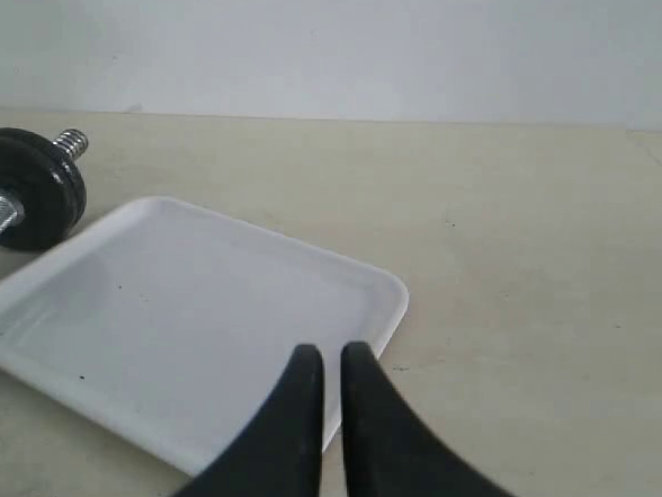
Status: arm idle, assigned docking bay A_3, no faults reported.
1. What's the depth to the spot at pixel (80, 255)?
About 0.429m
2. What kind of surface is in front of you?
A pale tan tabletop
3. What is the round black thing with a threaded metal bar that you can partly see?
A dumbbell
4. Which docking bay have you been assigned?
My assigned docking bay is A_3.
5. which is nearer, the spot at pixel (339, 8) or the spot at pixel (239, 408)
The spot at pixel (239, 408)
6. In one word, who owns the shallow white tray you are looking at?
I can't tell who owns it from the photo.
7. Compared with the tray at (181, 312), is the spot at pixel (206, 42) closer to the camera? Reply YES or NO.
NO
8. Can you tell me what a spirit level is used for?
A spirit level is used to check whether a surface is perfectly horizontal or vertical.
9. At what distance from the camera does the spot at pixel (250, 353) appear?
About 0.352m
